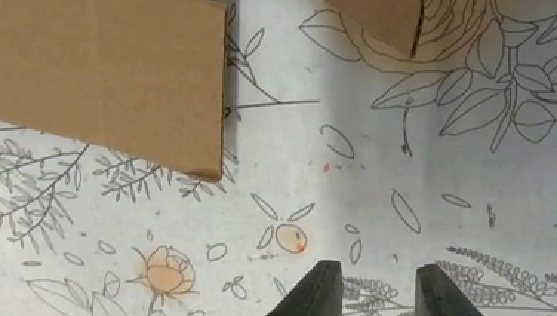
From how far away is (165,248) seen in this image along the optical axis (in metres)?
0.20

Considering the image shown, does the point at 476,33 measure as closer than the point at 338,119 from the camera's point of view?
Yes

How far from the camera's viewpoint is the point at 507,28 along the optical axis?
0.13m

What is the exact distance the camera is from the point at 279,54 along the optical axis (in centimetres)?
15.7

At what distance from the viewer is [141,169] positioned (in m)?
0.19

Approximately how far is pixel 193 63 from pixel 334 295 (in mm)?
66

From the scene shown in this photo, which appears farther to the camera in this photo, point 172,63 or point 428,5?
point 172,63

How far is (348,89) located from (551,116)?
0.05 metres

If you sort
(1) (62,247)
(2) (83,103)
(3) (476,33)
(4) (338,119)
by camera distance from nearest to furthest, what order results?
(3) (476,33)
(4) (338,119)
(2) (83,103)
(1) (62,247)

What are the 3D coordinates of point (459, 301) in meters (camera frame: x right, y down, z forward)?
(0.033, 0.026, 0.111)

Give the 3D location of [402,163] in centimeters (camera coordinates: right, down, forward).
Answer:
(3.0, 0.1, 15.4)

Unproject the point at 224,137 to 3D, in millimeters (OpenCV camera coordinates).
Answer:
(-13, -5, 173)

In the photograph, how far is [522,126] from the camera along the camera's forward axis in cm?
13.9

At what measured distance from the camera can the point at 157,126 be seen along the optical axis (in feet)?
0.57

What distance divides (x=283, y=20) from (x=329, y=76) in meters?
0.02

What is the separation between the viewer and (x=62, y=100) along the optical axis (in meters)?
0.19

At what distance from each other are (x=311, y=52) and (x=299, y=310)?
67mm

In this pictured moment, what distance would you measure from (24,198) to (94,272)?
1.23 inches

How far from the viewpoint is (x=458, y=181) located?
15.0 centimetres

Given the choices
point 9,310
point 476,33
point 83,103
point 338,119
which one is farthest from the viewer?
point 9,310

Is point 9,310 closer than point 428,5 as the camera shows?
No

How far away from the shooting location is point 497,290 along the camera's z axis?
0.16 metres

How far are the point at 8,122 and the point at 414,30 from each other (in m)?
0.12
